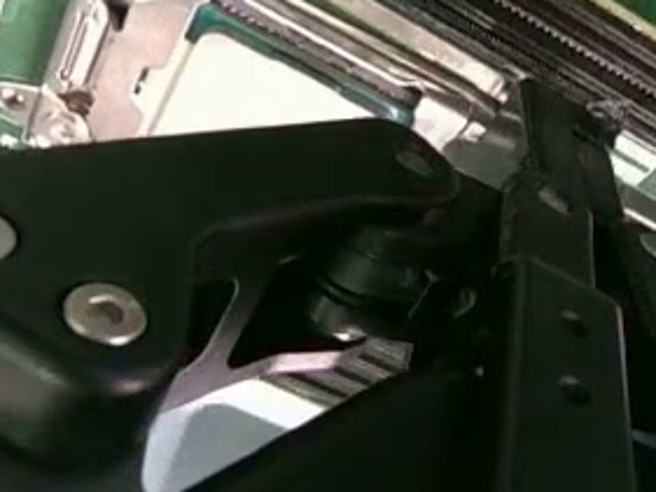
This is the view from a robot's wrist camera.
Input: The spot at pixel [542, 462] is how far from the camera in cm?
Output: 7.1 cm
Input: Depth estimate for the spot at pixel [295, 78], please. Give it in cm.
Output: 16.5 cm
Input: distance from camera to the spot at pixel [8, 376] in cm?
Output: 7.1 cm
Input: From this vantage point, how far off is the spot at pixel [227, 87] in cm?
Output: 17.0 cm
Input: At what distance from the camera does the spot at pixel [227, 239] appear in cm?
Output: 9.0 cm
